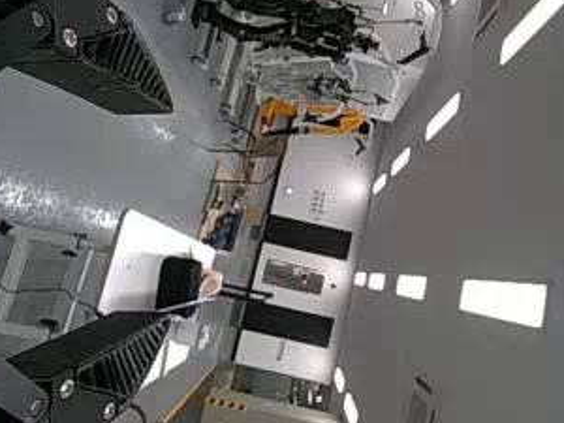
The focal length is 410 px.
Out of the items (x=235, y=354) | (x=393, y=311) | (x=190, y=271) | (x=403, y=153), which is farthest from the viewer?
(x=235, y=354)

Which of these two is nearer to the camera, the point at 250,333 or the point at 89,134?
the point at 89,134

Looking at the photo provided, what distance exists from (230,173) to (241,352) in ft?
19.74

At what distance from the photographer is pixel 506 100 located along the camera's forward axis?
359.1 cm

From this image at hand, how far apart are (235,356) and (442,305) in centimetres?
697.3

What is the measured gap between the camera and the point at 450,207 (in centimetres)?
448.3

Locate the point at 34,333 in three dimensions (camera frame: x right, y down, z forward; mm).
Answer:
(-679, 338, 1170)

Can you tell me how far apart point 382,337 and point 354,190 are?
463.1 cm

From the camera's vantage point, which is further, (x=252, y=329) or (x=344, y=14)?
(x=252, y=329)

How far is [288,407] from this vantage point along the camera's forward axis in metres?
7.73

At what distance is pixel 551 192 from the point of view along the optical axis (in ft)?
8.30

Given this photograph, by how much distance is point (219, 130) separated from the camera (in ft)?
14.48

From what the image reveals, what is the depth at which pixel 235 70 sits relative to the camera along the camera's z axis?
4.24 m

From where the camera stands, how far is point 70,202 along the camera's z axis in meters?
2.11

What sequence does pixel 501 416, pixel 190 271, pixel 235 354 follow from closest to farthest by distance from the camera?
pixel 190 271
pixel 501 416
pixel 235 354

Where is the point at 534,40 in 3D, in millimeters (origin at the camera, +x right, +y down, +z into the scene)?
(2162, -1469, 3295)

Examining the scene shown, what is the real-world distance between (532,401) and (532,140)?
1.85 m

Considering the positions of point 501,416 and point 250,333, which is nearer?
point 501,416

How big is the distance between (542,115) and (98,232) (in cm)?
315.8

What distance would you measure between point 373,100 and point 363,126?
2599 mm

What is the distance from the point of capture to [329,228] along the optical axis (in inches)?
394.64

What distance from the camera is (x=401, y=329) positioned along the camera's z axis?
17.236 feet

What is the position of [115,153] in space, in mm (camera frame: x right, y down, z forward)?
(-957, -338, 2435)
